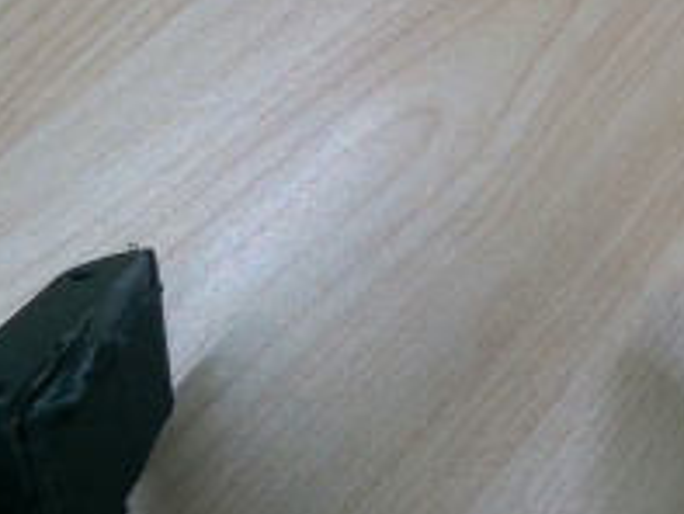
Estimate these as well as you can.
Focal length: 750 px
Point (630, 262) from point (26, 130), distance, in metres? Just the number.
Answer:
0.097
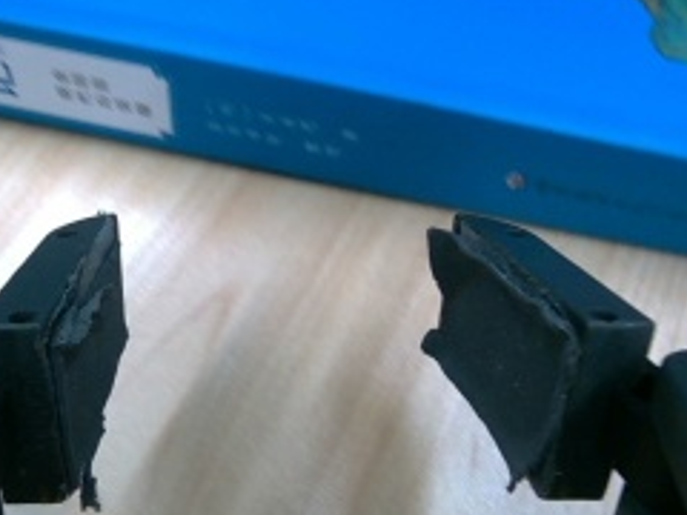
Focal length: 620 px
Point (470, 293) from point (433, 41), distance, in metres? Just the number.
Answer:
0.055
